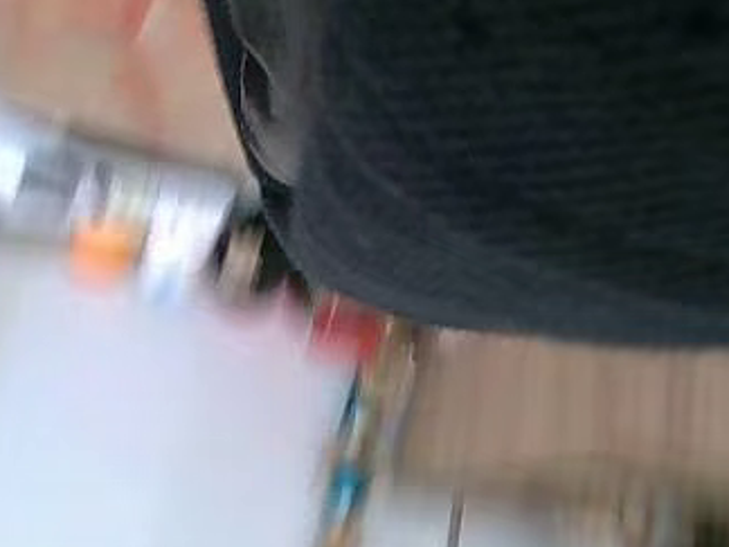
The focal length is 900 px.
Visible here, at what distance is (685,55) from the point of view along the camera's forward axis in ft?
0.233

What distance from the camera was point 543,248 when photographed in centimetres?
10.0

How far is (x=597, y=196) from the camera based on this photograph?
0.091 meters

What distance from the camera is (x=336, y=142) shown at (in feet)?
0.350

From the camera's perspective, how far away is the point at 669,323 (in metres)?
0.105

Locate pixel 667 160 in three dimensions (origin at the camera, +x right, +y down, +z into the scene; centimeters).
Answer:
(2.8, -1.0, 8.2)

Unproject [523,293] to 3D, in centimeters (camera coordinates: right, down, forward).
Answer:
(2.0, 0.2, 11.4)

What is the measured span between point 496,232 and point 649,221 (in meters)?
0.019

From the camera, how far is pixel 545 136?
0.284ft

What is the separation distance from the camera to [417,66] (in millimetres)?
88

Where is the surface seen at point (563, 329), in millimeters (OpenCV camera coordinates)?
(28, 8, 127)

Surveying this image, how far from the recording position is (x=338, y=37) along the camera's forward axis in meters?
0.092

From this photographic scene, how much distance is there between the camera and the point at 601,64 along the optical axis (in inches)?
2.97
